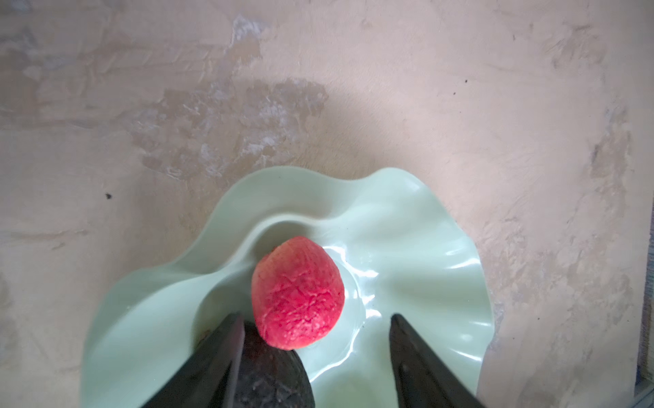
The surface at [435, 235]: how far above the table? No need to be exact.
56 mm.
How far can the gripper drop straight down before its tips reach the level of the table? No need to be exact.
80 mm.
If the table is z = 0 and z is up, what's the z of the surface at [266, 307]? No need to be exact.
49 mm.
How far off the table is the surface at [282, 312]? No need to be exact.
53 mm.
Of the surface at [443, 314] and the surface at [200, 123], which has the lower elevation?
The surface at [200, 123].
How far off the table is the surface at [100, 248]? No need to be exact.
0 mm.
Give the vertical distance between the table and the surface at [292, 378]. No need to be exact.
46 mm.
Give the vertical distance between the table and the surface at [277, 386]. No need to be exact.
50 mm.
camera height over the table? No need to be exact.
162 mm.
